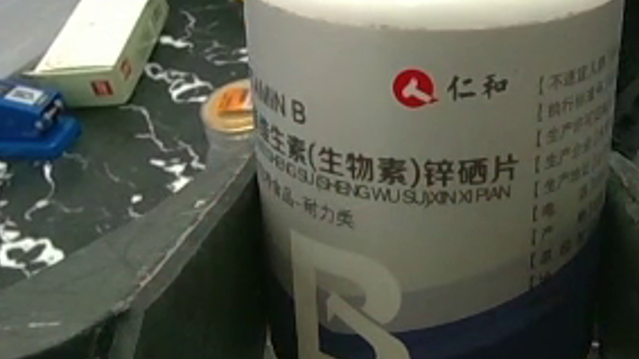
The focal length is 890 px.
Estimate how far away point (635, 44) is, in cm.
35.0
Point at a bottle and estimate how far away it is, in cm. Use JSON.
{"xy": [432, 12], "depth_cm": 9.7}
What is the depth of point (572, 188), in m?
0.11
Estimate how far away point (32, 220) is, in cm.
50.5
